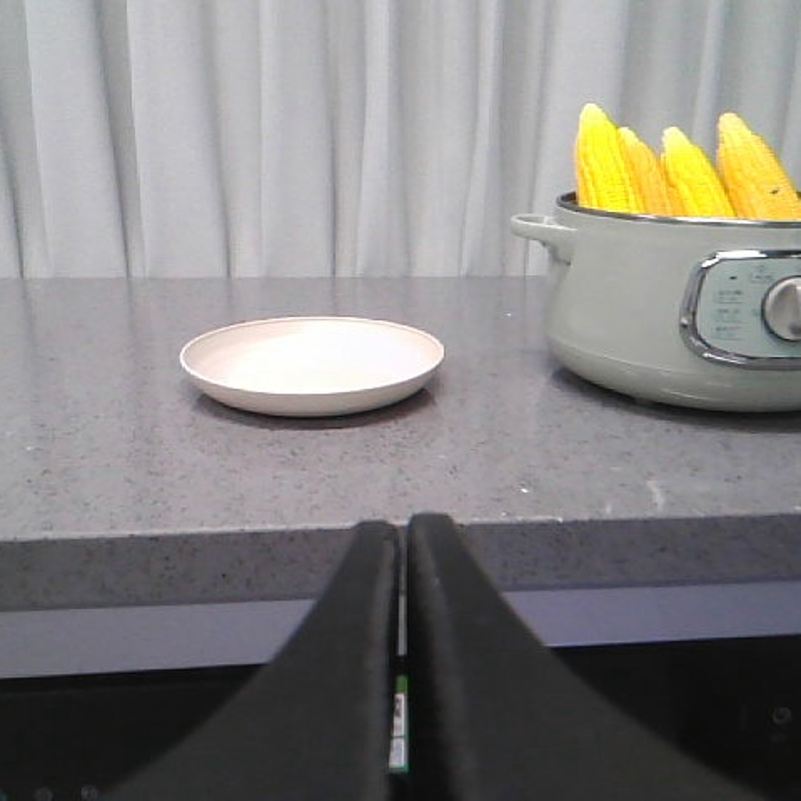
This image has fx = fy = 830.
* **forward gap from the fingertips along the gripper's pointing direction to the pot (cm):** 38.2
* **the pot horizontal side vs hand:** right
